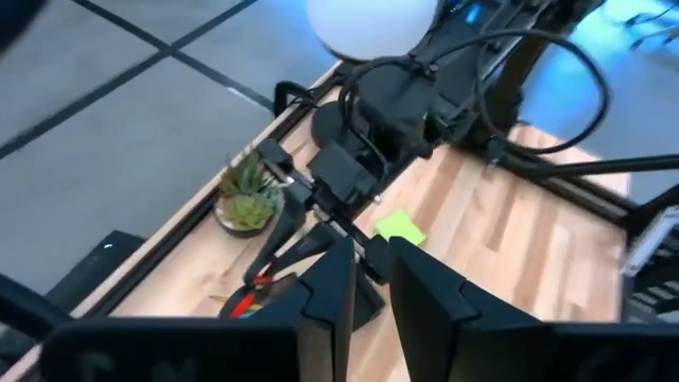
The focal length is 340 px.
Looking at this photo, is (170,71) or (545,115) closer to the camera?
(170,71)

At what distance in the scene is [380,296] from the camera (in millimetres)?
576

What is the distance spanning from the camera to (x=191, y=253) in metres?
0.574

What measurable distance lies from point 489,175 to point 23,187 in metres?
1.862

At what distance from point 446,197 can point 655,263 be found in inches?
19.61

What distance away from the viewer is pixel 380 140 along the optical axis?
0.332 meters

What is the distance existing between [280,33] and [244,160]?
2.117 metres

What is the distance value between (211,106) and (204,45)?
0.573m

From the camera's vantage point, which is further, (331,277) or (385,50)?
(385,50)

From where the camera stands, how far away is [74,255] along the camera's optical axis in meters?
1.364

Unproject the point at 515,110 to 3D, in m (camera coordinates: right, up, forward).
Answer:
(0.333, 0.160, 0.656)

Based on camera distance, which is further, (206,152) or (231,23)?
(231,23)

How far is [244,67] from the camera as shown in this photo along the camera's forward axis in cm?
213.3

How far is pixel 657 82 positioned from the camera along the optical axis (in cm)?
270.5

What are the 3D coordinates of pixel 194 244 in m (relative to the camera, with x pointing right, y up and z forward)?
(-0.250, -0.085, 0.582)

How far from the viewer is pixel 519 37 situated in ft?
1.253

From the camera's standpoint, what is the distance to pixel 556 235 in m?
0.702

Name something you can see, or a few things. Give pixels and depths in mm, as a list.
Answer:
- small potted plant (250,198): 554 mm
